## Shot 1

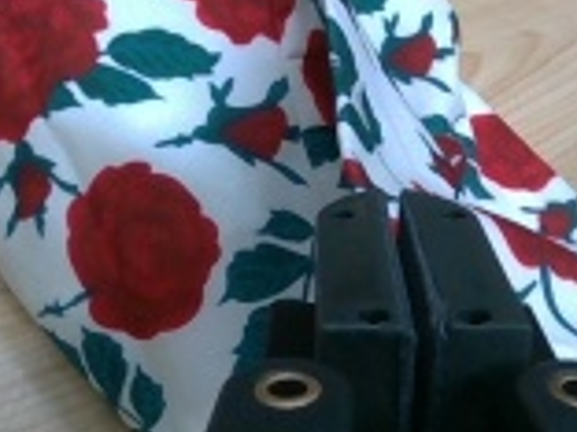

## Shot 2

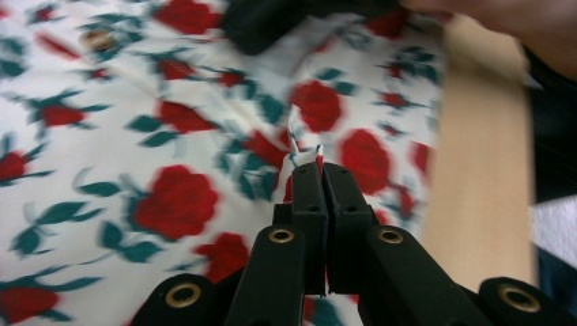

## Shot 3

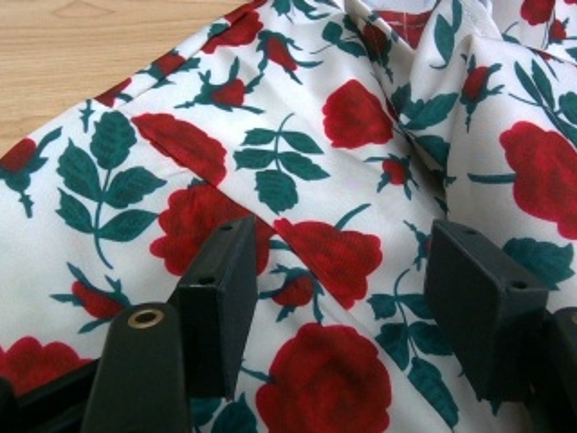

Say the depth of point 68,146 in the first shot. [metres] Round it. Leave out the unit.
0.18

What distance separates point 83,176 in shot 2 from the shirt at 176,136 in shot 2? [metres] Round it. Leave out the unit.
0.04

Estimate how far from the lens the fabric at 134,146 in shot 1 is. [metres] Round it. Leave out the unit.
0.18

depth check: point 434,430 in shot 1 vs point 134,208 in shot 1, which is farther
point 134,208 in shot 1

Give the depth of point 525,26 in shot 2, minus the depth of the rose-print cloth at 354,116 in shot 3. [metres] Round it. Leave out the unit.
0.04

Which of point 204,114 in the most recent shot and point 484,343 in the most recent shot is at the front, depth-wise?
point 484,343 in the most recent shot

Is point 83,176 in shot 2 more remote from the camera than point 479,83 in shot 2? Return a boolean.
false

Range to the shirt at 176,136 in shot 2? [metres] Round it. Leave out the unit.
0.14

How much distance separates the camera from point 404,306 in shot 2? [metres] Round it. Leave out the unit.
0.05

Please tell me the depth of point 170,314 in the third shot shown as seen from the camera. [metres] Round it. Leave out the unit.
0.06

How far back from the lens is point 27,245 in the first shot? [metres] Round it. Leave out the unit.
0.18

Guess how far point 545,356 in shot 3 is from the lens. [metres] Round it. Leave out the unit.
0.06

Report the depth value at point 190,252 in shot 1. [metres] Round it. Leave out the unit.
0.18

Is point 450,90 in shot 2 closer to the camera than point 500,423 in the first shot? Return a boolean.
false

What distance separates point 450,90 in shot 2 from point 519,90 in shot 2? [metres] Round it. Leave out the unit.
0.07

